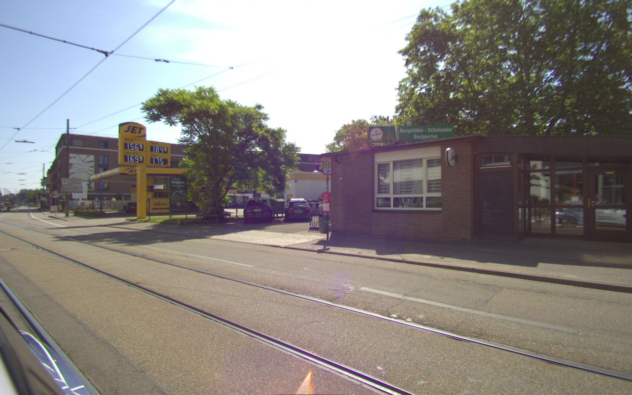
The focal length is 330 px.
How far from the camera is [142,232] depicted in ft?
59.2

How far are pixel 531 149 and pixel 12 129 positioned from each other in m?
23.0

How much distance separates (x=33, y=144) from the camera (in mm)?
36206

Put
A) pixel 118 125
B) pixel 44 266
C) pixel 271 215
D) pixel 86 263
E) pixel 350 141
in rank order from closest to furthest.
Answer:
1. pixel 44 266
2. pixel 86 263
3. pixel 271 215
4. pixel 118 125
5. pixel 350 141

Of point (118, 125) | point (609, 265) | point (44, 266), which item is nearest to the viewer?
point (609, 265)

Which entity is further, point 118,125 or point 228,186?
point 118,125

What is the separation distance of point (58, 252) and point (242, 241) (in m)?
6.07

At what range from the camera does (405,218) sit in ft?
40.0

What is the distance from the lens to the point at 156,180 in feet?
152

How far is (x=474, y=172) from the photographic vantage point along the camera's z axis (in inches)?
427

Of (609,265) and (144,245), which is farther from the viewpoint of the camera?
(144,245)

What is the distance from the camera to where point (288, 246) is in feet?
37.8

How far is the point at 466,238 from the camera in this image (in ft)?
35.4

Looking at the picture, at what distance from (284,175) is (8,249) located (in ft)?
56.0

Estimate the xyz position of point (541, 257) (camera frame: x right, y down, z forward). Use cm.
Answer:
(573, 149, 818)

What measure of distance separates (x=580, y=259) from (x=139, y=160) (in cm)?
2928

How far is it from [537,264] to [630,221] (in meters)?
4.34

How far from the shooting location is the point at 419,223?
465 inches

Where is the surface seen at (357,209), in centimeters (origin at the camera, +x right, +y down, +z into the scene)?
(191, 53, 1360)

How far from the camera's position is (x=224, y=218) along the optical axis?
23303 millimetres

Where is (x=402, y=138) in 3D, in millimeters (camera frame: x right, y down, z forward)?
(3544, -2184, 12762)

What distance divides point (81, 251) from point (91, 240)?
4038mm

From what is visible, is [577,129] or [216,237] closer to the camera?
[216,237]
